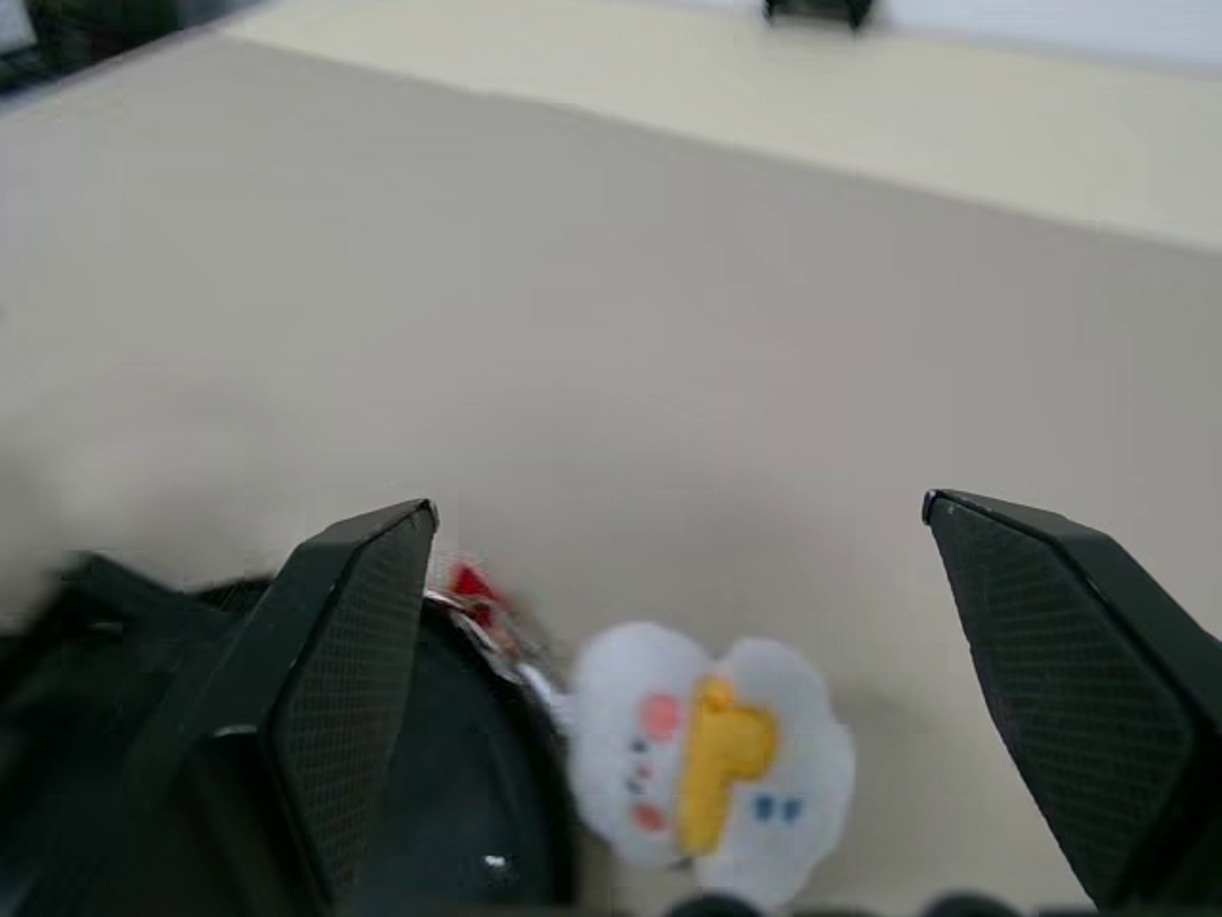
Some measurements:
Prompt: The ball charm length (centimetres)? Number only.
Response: 6.3

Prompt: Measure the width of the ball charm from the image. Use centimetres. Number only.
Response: 4.5

